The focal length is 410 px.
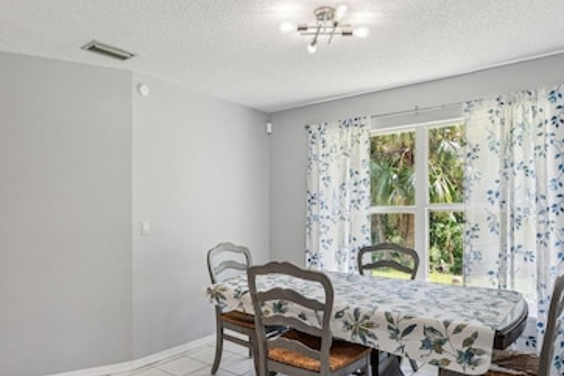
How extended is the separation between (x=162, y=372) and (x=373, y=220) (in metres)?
2.37

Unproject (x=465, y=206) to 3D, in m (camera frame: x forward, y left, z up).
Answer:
(3.47, -1.47, -0.16)

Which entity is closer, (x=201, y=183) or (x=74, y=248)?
(x=74, y=248)

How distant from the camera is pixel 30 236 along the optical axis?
2.84 m

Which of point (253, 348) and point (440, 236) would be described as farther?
point (440, 236)

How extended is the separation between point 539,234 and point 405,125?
1.40 meters

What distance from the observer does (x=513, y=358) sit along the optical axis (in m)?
2.37

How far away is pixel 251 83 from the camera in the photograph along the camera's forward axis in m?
3.73

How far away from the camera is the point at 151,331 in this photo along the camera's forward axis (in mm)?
3359

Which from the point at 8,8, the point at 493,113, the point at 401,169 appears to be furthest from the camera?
the point at 401,169

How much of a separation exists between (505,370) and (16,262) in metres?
3.14

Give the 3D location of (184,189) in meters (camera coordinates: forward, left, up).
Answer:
(3.75, 0.92, -0.02)

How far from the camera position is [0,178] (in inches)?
108

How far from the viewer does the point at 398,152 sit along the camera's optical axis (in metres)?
4.04

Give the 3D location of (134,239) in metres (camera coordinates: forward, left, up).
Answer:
(3.26, 1.22, -0.43)

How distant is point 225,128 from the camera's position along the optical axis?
14.0 ft

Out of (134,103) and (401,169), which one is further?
(401,169)

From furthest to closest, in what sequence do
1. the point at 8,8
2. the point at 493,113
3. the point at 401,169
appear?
the point at 401,169, the point at 493,113, the point at 8,8

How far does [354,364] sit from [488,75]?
2522 mm

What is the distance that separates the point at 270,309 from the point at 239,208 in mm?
2028

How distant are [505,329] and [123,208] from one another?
106 inches

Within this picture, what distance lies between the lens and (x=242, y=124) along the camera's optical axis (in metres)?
4.48

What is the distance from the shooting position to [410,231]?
3890 millimetres
